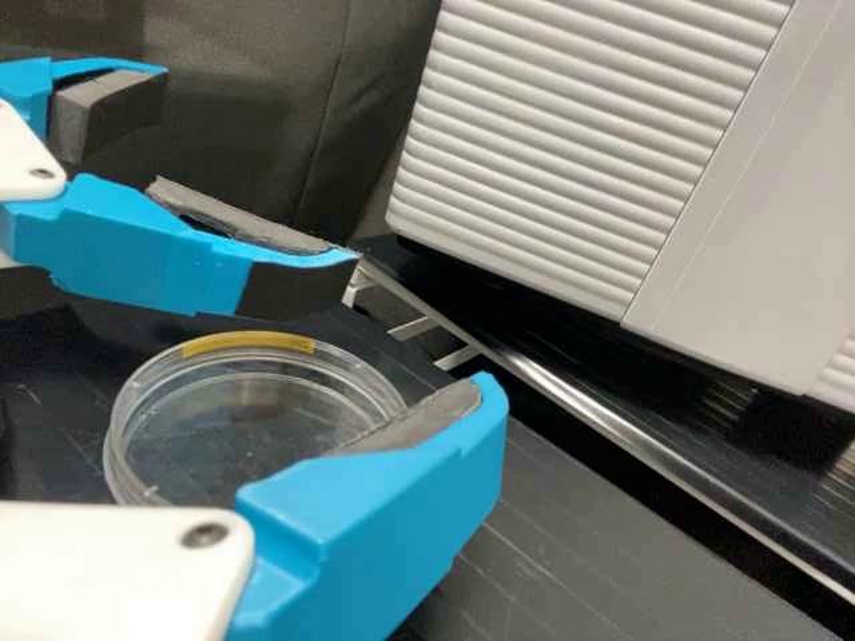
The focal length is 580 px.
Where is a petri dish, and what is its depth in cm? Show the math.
Pixel: (227, 407)
Edge pixels: (106, 477), (342, 350)
Size in pixels = sqrt((342 - 106)^2 + (477 - 350)^2) = 268 px
Physical size ≈ 8.5 cm
Distance from the camera = focal length * physical size / size in pixels = 580 * 8.5 / 268 = 18.4 cm
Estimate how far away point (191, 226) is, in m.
0.198
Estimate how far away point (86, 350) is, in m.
0.210
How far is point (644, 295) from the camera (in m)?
0.248
